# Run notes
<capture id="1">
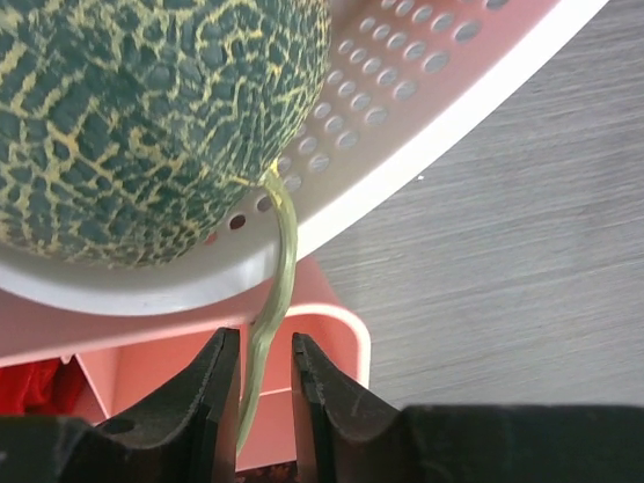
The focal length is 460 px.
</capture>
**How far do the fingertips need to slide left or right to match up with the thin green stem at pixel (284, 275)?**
right: 7 mm

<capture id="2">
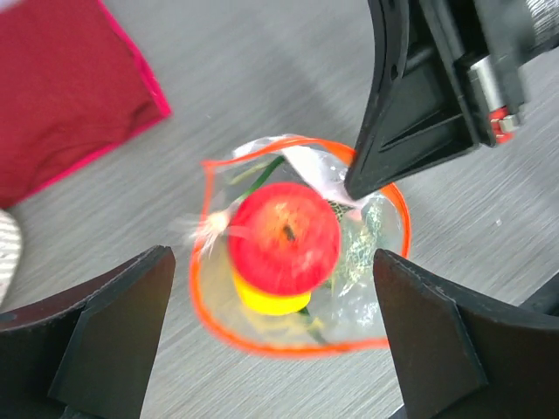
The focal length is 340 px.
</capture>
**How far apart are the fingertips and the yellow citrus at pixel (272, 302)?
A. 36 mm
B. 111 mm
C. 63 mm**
B

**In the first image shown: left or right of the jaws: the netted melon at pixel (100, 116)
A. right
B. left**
B

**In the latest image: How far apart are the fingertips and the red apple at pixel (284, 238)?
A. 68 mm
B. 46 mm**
A

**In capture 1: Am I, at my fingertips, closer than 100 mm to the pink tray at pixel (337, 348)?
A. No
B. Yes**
B

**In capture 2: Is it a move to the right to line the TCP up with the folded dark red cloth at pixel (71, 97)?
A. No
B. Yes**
A

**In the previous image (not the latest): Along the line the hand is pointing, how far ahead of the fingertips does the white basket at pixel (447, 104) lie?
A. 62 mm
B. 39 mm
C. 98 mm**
B

